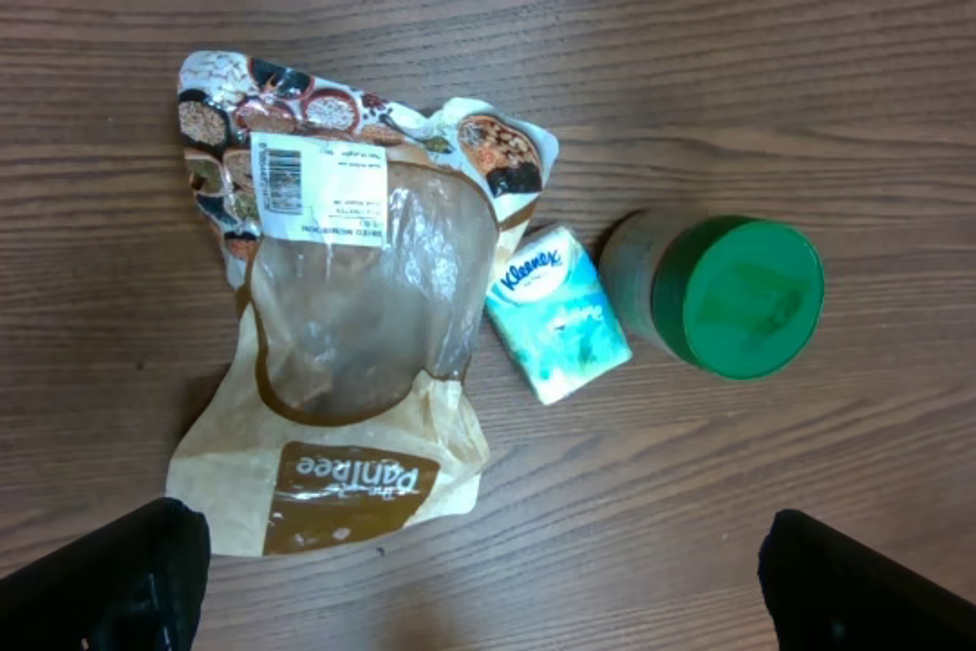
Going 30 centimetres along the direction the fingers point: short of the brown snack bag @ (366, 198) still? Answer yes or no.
no
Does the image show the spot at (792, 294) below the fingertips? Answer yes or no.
no
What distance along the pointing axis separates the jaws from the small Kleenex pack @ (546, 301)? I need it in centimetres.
18 centimetres
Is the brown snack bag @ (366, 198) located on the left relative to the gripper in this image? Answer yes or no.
yes
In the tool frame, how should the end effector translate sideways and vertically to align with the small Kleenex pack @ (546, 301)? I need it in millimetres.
31 millimetres right, 38 millimetres down
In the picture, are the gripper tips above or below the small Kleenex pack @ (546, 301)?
below
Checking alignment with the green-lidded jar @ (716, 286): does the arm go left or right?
right
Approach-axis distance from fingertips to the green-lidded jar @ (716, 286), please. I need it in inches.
6 inches
